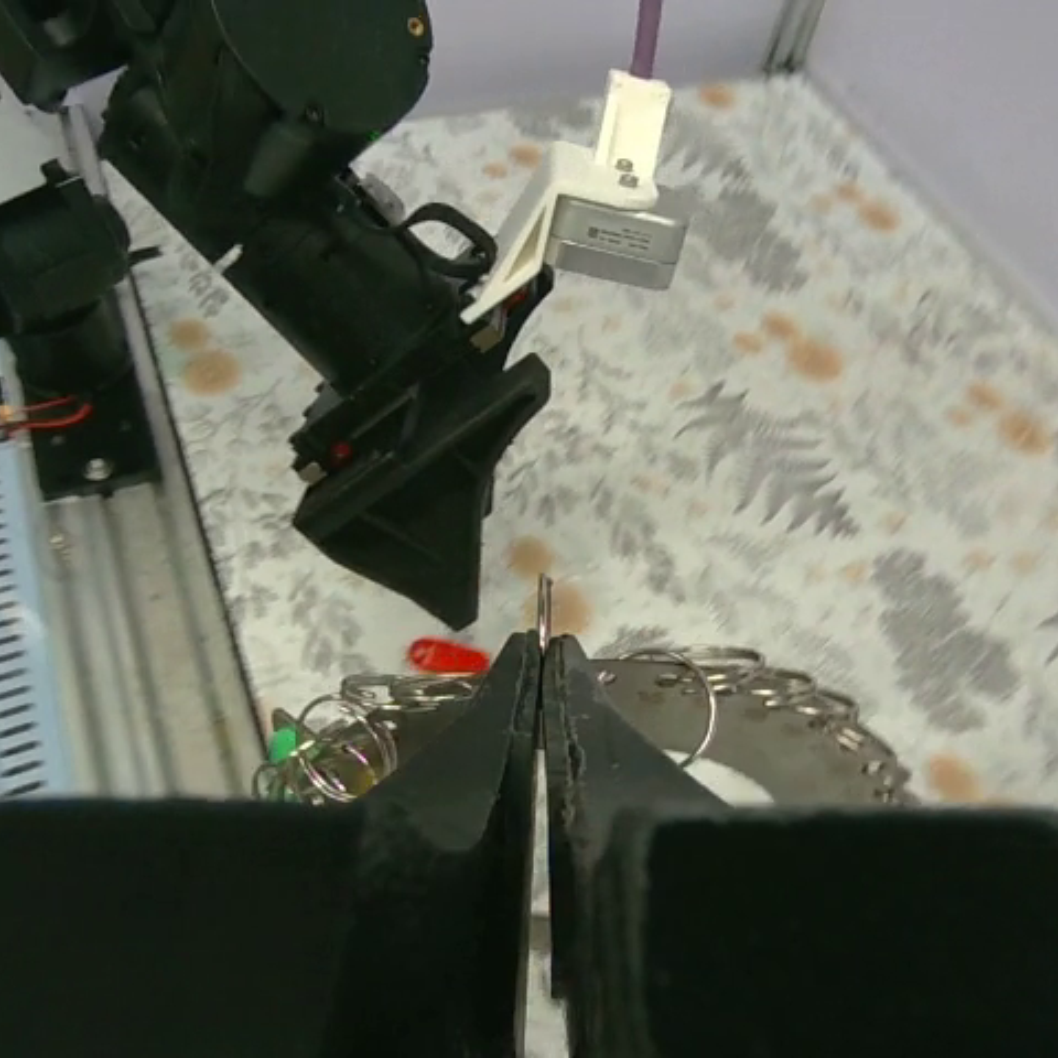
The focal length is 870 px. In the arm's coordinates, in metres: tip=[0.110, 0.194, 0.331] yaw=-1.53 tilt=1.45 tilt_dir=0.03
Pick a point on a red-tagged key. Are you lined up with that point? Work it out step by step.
Red-tagged key: pixel (433, 655)
Spot straight below the gripper: (470, 938)
Offset right in the image ~ -0.029 m
Offset up in the image ~ 0.147 m
Image right, in the arm's axes = (cos(yaw), sin(yaw)) = (cos(-1.53), sin(-1.53)) = (0.041, -0.999)
Image up, in the arm's axes = (-sin(yaw), cos(yaw)) = (0.999, 0.041)
Move = offset right * image right + offset up * image up = -0.029 * (0.041, -0.999) + 0.147 * (0.999, 0.041) = (0.146, 0.035) m
Target = tip + move = (0.110, 0.194) + (0.146, 0.035) = (0.256, 0.229) m
Distance to move = sqrt(0.146**2 + 0.035**2) = 0.150 m
Lined up (within 0.02 m)? 0.150 >= 0.02, so no
